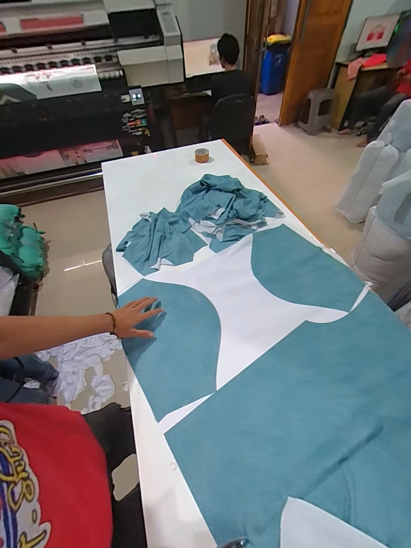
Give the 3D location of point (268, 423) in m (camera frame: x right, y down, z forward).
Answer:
(0.147, 0.351, 0.528)

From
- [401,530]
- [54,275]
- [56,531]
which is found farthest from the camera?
[54,275]

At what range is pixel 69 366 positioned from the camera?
1.406 m

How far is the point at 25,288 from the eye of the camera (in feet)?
5.893

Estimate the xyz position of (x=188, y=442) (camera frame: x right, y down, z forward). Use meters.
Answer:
(-0.040, 0.385, 0.513)

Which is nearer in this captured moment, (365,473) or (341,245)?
(365,473)

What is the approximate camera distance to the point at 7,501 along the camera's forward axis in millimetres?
245

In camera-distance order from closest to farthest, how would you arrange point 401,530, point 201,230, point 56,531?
point 56,531
point 401,530
point 201,230

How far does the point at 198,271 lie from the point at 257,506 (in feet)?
1.992

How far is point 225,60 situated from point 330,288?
6.868 feet

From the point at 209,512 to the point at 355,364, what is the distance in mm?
472

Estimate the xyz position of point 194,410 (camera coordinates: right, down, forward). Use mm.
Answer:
(-27, 334, 548)

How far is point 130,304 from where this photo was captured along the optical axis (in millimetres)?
679

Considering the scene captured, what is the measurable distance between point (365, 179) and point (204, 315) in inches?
75.70

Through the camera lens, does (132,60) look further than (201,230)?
Yes

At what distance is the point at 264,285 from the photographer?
753 millimetres

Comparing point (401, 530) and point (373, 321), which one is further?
point (373, 321)

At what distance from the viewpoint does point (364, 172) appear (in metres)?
1.801

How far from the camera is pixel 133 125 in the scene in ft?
7.111

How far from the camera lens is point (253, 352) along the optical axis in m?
0.623

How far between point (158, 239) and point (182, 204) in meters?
0.215

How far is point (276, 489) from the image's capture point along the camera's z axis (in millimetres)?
448

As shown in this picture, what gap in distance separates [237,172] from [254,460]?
1.294 metres
